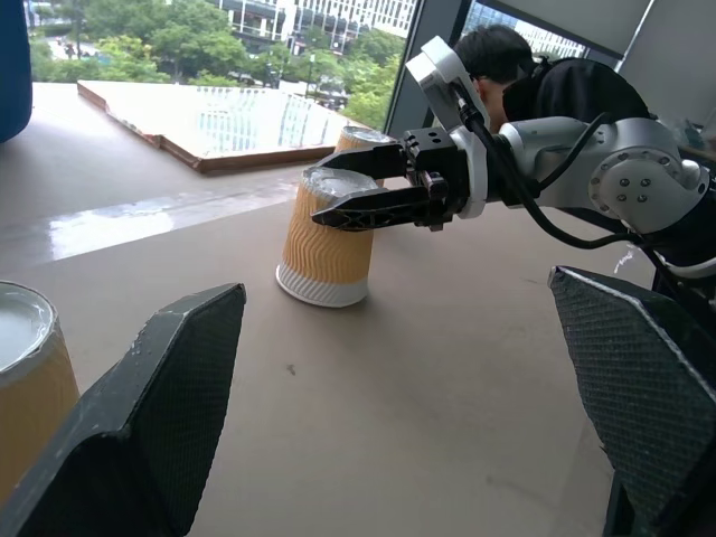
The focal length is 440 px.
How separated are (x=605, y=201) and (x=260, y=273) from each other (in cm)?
25.8

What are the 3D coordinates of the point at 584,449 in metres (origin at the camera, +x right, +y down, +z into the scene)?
(0.136, 0.108, 0.262)

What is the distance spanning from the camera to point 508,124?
0.999 ft

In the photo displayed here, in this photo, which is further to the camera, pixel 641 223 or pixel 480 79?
pixel 480 79

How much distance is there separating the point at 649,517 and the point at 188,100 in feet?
2.463

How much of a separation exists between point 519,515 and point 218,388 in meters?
0.196

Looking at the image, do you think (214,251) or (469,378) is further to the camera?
(214,251)

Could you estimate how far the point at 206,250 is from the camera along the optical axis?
35.3cm

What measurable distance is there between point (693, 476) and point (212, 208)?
0.415 metres

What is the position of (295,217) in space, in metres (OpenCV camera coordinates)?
(-0.045, -0.038, 0.316)

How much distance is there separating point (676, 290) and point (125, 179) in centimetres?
49.9

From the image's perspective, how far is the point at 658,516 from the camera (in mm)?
62

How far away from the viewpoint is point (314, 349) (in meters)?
0.283

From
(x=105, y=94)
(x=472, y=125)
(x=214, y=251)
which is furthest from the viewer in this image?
(x=105, y=94)

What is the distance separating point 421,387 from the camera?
276mm

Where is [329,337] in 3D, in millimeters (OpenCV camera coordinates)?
(-20, 45, 296)

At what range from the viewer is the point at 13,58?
0.393m

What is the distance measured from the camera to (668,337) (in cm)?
6.4

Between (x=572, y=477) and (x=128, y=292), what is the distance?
29.1cm

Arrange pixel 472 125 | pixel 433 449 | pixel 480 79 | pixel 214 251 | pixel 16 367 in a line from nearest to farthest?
1. pixel 16 367
2. pixel 433 449
3. pixel 472 125
4. pixel 214 251
5. pixel 480 79

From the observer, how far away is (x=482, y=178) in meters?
0.287

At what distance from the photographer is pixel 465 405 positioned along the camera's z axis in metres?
0.272

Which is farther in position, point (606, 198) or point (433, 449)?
point (606, 198)
